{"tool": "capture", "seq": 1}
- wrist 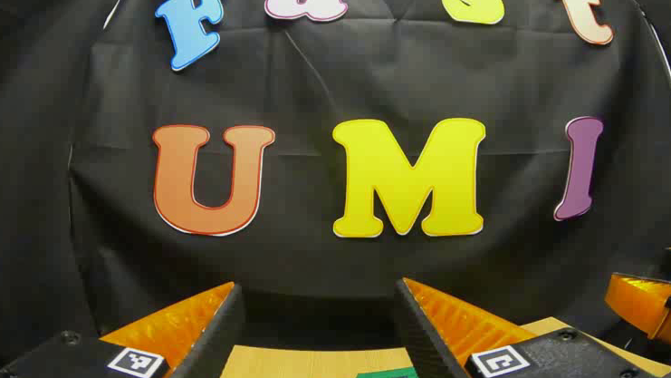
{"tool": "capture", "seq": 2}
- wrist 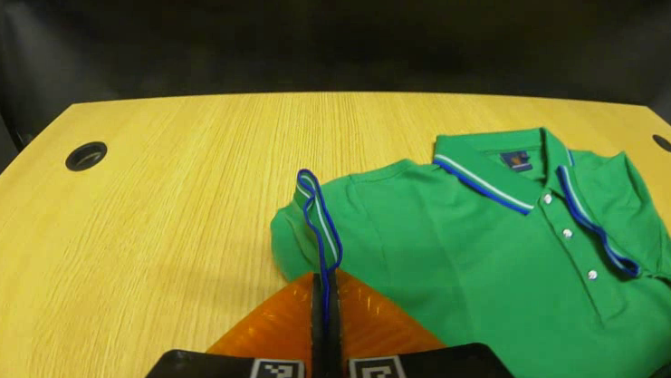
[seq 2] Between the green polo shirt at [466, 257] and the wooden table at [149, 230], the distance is 23.9cm.
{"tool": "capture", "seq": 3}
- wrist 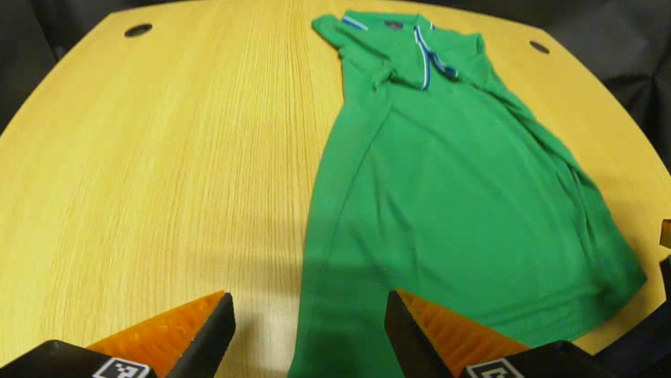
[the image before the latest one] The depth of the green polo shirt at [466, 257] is 18.2cm.
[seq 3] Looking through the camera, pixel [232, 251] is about 17.9cm away.
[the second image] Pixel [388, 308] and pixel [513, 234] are 14.4cm apart.
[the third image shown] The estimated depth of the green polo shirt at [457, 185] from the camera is 22.1cm.
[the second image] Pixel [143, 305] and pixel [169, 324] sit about 2.6cm from each other.
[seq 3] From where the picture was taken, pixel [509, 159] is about 23.9cm away.
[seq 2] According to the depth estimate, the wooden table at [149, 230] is 19.7cm from the camera.
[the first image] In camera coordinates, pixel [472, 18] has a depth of 51.5cm.
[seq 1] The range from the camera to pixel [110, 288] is 53.1cm.
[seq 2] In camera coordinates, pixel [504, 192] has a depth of 20.9cm.
